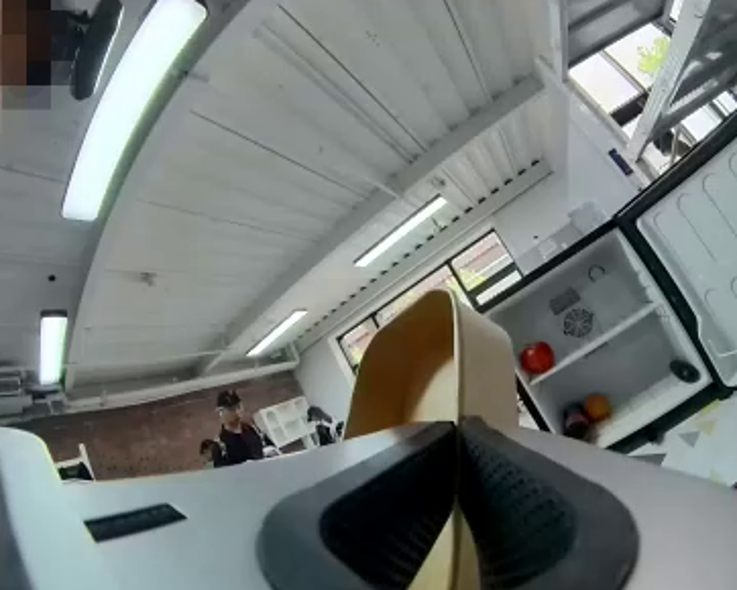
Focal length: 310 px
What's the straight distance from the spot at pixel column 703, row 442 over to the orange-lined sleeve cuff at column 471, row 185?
I can't answer that: there isn't an orange-lined sleeve cuff in the photo.
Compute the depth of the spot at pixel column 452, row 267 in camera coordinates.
Depth: 4.27 meters.
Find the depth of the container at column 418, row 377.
It's 0.20 meters away.
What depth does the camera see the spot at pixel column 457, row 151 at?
Depth: 2.46 meters.
